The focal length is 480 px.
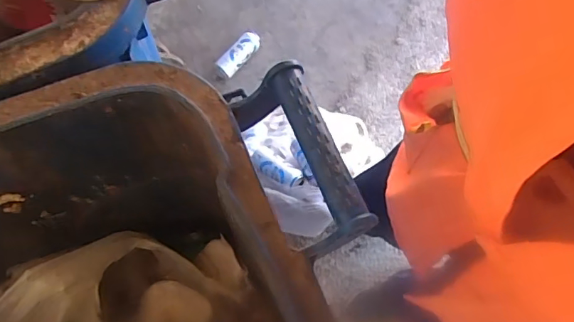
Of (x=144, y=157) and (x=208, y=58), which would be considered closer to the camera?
(x=144, y=157)

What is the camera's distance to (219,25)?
5.101 ft

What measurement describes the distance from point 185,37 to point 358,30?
1.881 ft

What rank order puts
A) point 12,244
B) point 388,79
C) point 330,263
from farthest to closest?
point 388,79
point 330,263
point 12,244

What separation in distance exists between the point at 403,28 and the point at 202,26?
2.182ft

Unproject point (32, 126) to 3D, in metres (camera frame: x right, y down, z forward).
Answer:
(-0.221, -0.030, 0.419)

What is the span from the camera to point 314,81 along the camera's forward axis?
149.4 centimetres

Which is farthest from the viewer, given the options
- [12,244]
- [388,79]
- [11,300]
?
[388,79]

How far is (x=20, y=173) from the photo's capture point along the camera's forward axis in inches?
19.12

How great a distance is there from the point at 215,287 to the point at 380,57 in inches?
41.86

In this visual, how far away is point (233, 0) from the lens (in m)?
1.653

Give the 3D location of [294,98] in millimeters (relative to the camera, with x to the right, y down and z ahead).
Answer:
(6, -51, 394)

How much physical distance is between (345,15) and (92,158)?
1212mm

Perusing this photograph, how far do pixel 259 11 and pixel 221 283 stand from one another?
1.101 meters

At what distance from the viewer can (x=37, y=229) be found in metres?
0.615

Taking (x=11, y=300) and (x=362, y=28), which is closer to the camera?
(x=11, y=300)

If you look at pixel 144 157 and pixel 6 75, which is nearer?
pixel 6 75

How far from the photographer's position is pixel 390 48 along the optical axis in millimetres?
1530

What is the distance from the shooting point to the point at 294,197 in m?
1.198

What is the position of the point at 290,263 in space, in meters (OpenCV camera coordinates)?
(0.003, 0.079, 0.368)

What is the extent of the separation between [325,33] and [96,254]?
1.130 meters

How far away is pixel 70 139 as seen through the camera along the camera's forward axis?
0.459 meters

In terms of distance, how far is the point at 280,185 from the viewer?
1.231 metres
